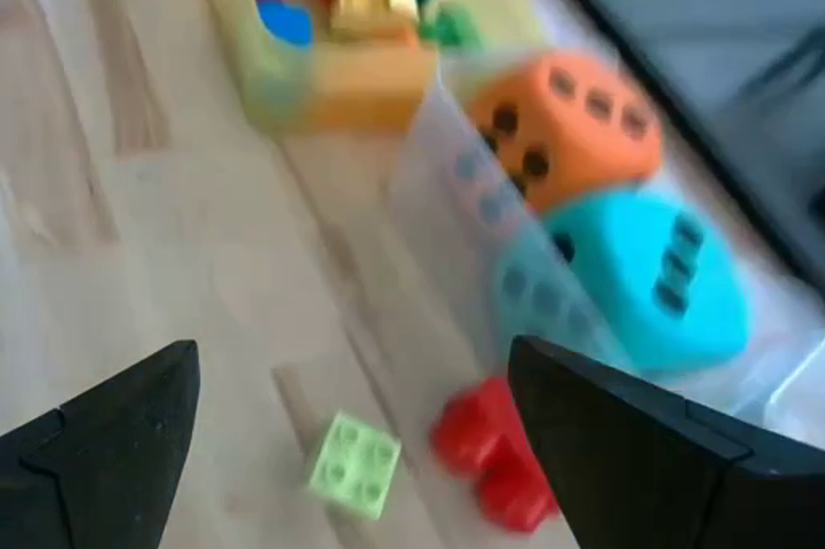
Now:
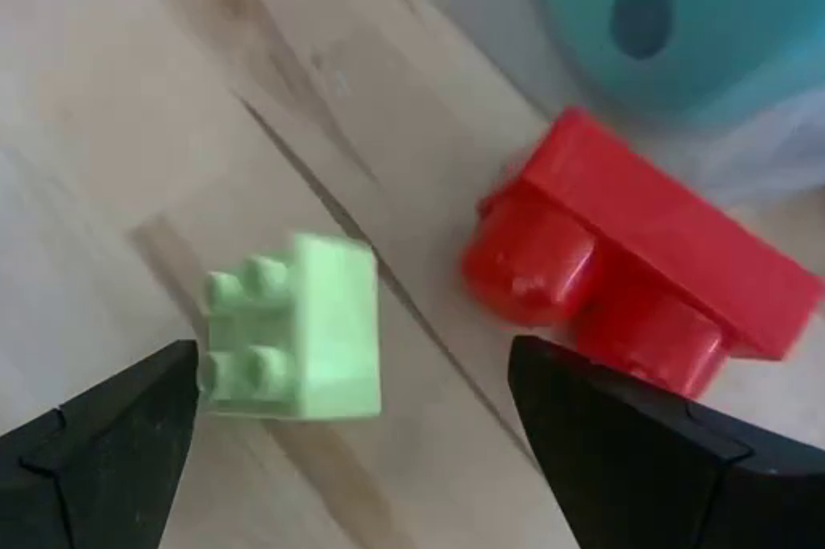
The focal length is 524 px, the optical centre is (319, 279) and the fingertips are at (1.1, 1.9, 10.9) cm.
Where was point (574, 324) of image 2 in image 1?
[483, 479]
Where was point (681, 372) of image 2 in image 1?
[527, 517]
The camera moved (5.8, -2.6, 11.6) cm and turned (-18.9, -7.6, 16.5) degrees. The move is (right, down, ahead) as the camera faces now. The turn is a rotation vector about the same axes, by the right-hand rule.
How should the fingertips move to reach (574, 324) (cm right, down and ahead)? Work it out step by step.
Same point in image 1: (483, 479)
Lens distortion: small
Corrected for the turn = (483, 479) rotated by (18.9, 7.6, -16.5) degrees = (578, 241)
Parallax in y = 241 - 324 = -83 px
Pixels from centre = 241 - 279 = -38 px
Depth = (focal length × move down - pixels from centre × move ahead) / parallax = (524 × (-2.6) - (-38) × 11.6) / (-83) = (-1362.4 - (-440.8)) / (-83) = -921.6 / (-83) = 11.1 cm
Right of the camera = (x - centre x) × depth / focal length = (574 - 319) × 11.1 / 524 = 5.4 cm
Down from the camera = (y - centre y) × depth / focal length = (324 - 279) × 11.1 / 524 = 1.0 cm
Offset = (right, down, depth) - fingertips = (5.4, 1.0, 11.1) - (1.1, 1.9, 10.9) = (4.3, -0.9, 0.2) cm
If I closed now, would that point be between the fingertips? maybe
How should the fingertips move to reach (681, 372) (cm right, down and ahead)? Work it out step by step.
Same point in image 1: (527, 517)
Lens distortion: small
Corrected for the turn = (527, 517) rotated by (18.9, 7.6, -16.5) degrees = (629, 265)
Parallax in y = 265 - 372 = -107 px
Pixels from centre = 265 - 279 = -14 px
Depth = (focal length × move down - pixels from centre × move ahead) / parallax = (524 × (-2.6) - (-14) × 11.6) / (-107) = (-1362.4 - (-162.4)) / (-107) = -1200 / (-107) = 11.2 cm
Right of the camera ≈ 7.9 cm
Down from the camera ≈ 2.0 cm
Offset = (right, down, depth) - fingertips = (7.9, 2.0, 11.2) - (1.1, 1.9, 10.9) = (6.8, 0.1, 0.3) cm
If I closed now, would that point be between the fingertips? no
